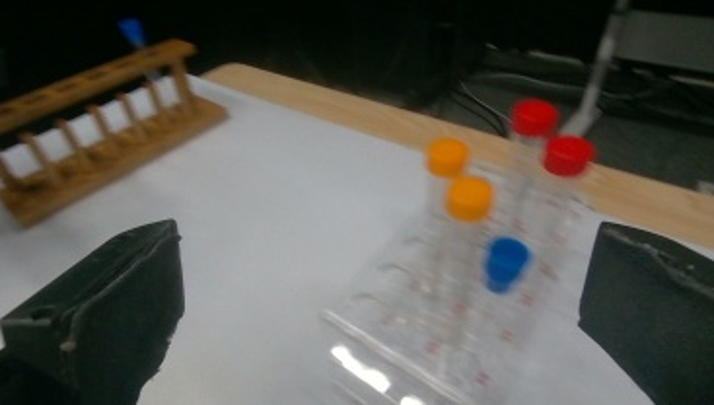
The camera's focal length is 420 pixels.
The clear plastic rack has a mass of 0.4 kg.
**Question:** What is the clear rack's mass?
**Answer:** 0.4 kg

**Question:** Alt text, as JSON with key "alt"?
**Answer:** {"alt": "Blurry view of capped tubes in a clear rack and a wooden rack on a white tabletop"}

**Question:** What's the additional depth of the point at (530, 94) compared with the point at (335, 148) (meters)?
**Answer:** The depth gap between the point at (335, 148) and the farther point at (530, 94) is 1.373 m.

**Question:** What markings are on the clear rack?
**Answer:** It has small reddish marks on it.

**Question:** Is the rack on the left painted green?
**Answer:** No, the rack on the left is brown wood, not green.

